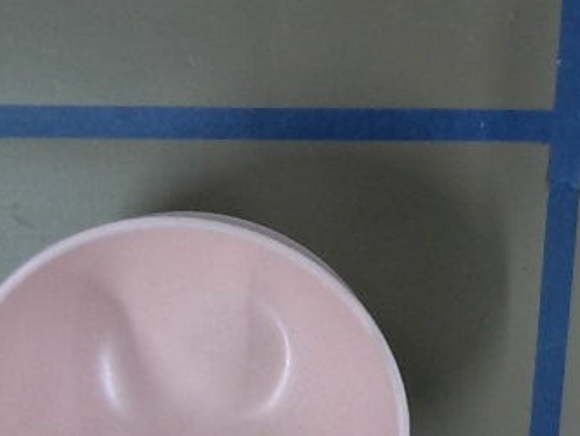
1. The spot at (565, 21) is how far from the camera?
23 centimeters
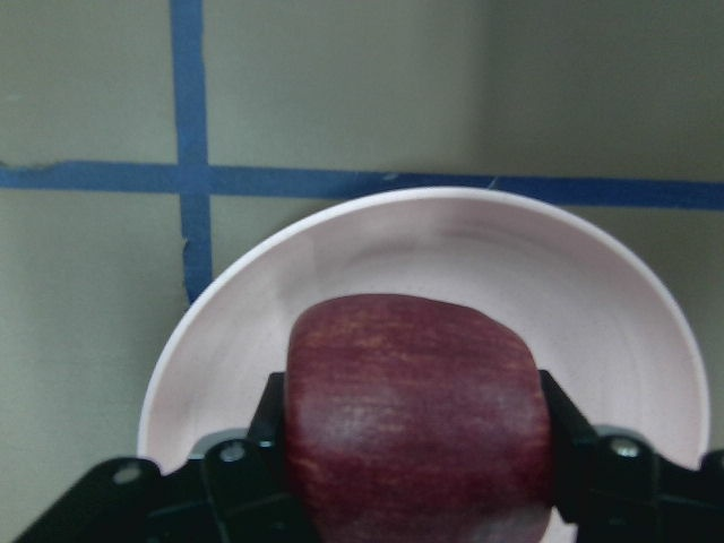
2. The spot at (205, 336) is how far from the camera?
17 centimeters
